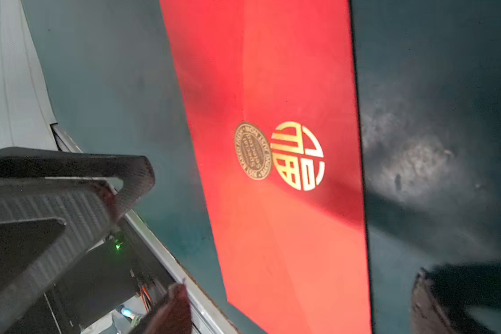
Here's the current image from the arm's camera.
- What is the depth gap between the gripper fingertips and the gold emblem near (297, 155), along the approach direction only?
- About 1.4 in
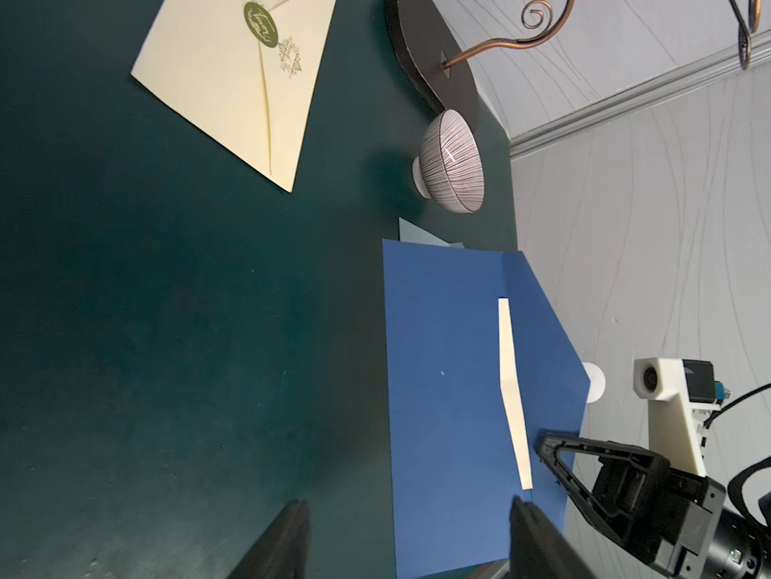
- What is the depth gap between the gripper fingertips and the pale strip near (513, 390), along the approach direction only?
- About 6.6 in
